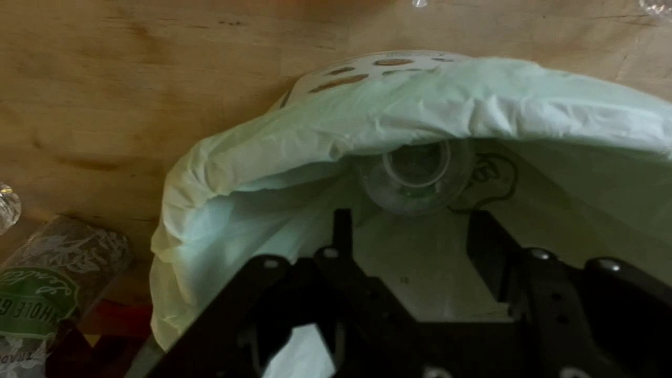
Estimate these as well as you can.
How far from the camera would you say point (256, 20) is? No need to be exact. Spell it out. Thirty-one centimetres
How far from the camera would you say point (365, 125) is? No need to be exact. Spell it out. Fourteen centimetres
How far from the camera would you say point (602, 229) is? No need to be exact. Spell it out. Twenty-two centimetres
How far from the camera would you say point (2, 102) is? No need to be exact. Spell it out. Thirty-five centimetres
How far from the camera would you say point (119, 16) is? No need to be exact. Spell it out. Thirty-one centimetres
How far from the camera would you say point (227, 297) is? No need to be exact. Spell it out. Ten centimetres
